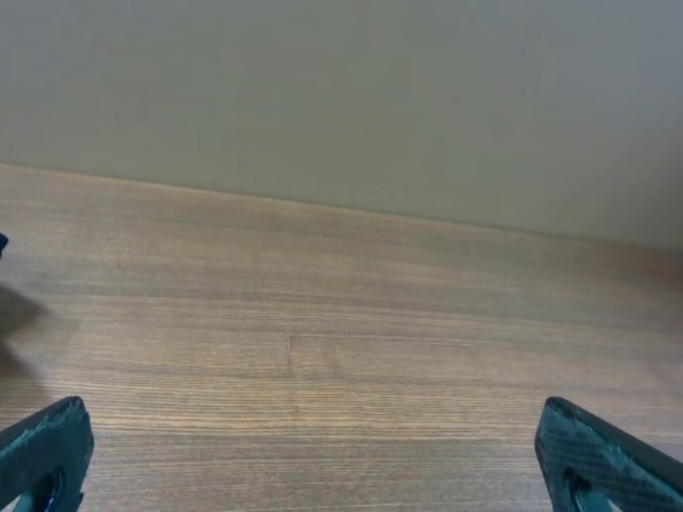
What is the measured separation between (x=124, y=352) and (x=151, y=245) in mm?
155

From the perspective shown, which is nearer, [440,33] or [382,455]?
[382,455]

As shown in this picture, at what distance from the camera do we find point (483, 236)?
0.669 meters

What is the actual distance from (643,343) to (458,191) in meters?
0.291

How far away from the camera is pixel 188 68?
0.513m

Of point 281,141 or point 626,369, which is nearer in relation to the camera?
point 626,369

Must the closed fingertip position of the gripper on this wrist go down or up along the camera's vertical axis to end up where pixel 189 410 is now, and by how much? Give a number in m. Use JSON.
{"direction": "down", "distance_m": 0.067}

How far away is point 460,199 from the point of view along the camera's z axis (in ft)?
2.219

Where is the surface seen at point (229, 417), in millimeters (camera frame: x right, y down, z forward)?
(-74, 107, 301)

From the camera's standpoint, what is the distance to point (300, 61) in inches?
20.86

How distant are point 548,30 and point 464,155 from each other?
173 mm

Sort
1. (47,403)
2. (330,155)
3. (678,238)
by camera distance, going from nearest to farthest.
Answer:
1. (47,403)
2. (330,155)
3. (678,238)

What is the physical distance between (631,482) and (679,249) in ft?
3.003

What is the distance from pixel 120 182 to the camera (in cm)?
55.7

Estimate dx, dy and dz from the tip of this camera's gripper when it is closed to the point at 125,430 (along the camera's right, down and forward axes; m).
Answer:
(-0.126, 0.072, 0.179)

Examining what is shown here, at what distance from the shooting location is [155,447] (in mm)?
269

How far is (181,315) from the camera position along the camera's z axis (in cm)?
37.7

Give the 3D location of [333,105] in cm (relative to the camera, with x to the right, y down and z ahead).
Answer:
(-1.0, -18.4, 56.6)

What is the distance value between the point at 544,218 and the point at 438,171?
0.202m

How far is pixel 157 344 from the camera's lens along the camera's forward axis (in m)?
0.340

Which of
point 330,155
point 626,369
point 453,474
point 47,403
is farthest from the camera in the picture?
point 330,155

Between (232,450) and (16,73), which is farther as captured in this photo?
(16,73)

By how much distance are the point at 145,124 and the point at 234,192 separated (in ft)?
0.444

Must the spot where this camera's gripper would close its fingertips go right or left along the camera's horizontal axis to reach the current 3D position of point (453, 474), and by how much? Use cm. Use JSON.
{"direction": "right", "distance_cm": 7.9}

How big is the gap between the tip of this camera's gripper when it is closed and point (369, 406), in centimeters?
25.7

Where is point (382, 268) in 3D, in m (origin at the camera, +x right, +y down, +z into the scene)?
(0.045, 0.014, 0.523)

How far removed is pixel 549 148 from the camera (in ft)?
2.142
